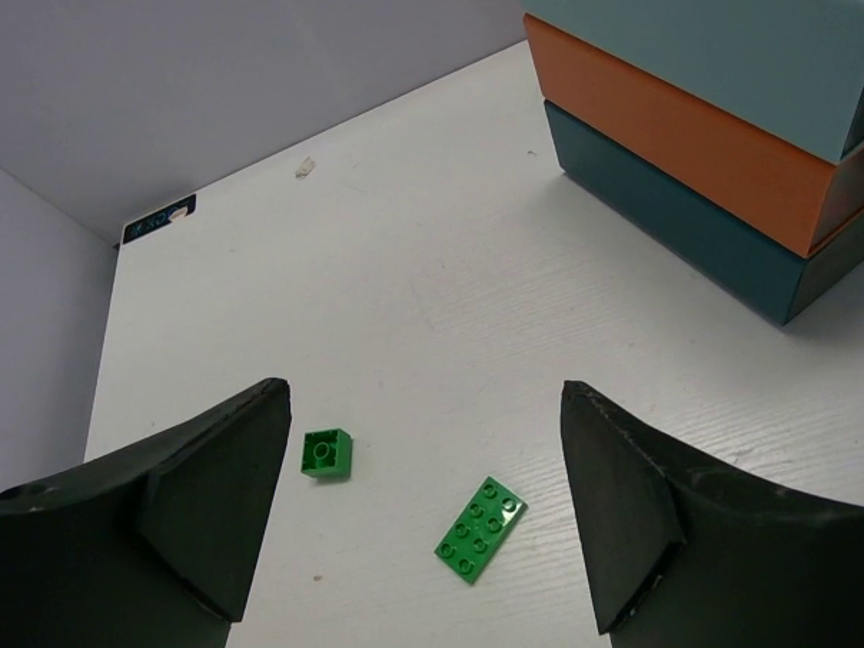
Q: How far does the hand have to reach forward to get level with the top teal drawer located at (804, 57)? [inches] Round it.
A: 6 inches.
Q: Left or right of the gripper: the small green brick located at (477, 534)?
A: Right.
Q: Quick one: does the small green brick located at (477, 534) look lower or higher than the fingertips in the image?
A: Lower.
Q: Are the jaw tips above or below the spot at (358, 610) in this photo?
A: Above.
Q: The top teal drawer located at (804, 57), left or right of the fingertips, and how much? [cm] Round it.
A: Right by 15 centimetres.
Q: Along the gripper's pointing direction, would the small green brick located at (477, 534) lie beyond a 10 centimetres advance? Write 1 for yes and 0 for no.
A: 0
